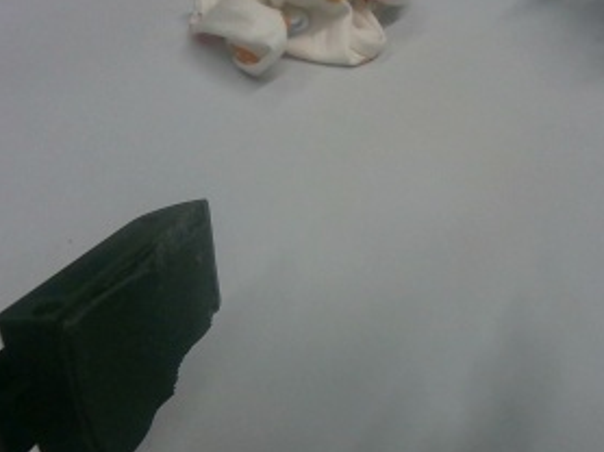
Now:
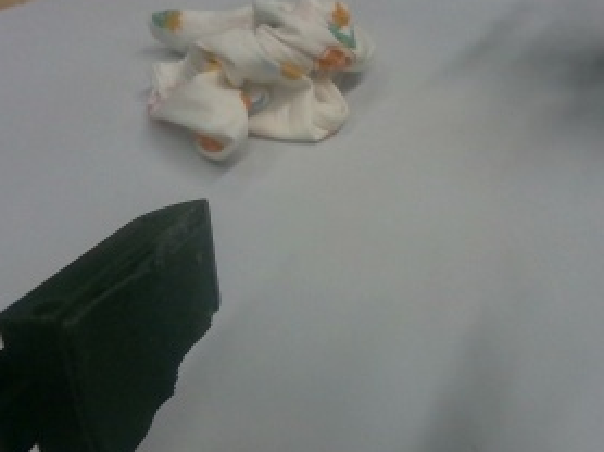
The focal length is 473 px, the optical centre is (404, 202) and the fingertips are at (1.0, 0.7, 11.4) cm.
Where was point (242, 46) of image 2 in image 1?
out of view
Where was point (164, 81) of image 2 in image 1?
[206, 2]
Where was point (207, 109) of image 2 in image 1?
[247, 20]
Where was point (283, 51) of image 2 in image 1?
out of view
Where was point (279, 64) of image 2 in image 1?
out of view
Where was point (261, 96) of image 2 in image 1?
[300, 19]
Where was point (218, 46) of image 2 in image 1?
out of view
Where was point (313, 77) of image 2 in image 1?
[353, 3]
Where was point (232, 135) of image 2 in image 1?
[270, 45]
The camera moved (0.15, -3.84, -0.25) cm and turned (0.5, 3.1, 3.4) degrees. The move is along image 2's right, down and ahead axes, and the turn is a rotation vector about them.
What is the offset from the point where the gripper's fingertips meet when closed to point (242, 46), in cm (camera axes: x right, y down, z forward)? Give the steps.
Same point in image 1: out of view, so can't triangulate
Depth ≈ 25.5 cm
Right of the camera = (x − centre x) × depth ÷ focal length = (242 − 404) × 25.5 ÷ 473 = -8.7 cm
Down from the camera = (y − centre y) × depth ÷ focal length = (46 − 202) × 25.5 ÷ 473 = -8.4 cm
From the fingertips = (right, down, depth) − fingertips = (-8.7, -8.4, 25.5) − (1.0, 0.7, 11.4) = (-9.7, -9.1, 14.1) cm
Is that point where the fingertips would close? no
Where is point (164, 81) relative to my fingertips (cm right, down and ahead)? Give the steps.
Same point in image 1: (206, 2)
Lens distortion: small
With the camera's turn undone = (206, 2) rotated by (-0.5, -3.1, -3.4) degrees = (164, 15)
Parallax in y = 15 − 81 = -66 px
Pixels from centre = 15 − 202 = -187 px
Depth = (focal length × move down − pixels from centre × move ahead) ÷ parallax = (473 × (-3.84) − (-187) × (-0.25)) ÷ (-66) = (-1816.32 − 46.75) ÷ (-66) = -1863.07 ÷ (-66) = 28.2 cm
Right of the camera ≈ -14.4 cm
Down from the camera ≈ -7.3 cm
From the fingertips = (right, down, depth) − fingertips = (-14.4, -7.3, 28.2) − (1.0, 0.7, 11.4) = (-15.4, -8.0, 16.8) cm
Is that point where the fingertips would close? no
